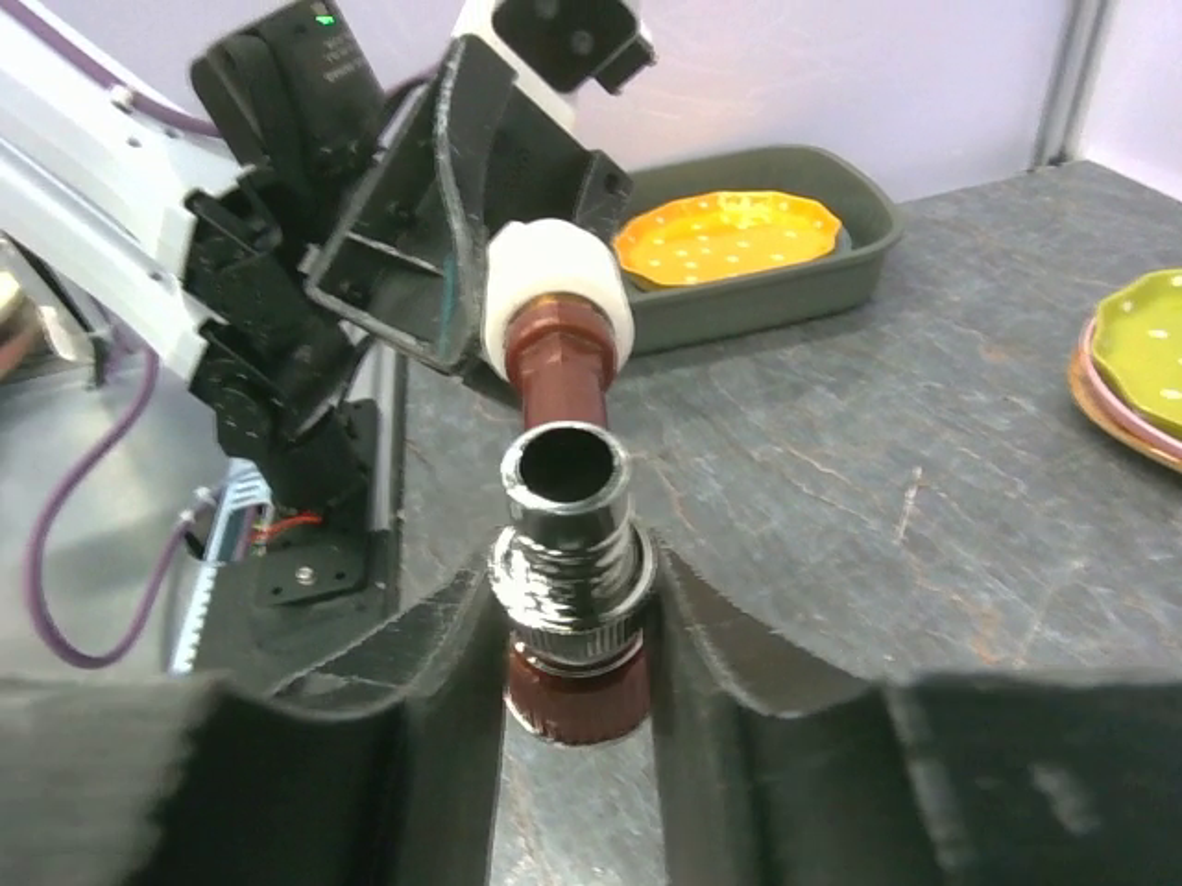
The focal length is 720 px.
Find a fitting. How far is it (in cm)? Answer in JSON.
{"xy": [573, 571], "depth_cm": 10.7}
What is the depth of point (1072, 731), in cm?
3.2
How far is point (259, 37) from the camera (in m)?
0.28
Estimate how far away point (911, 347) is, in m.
0.54
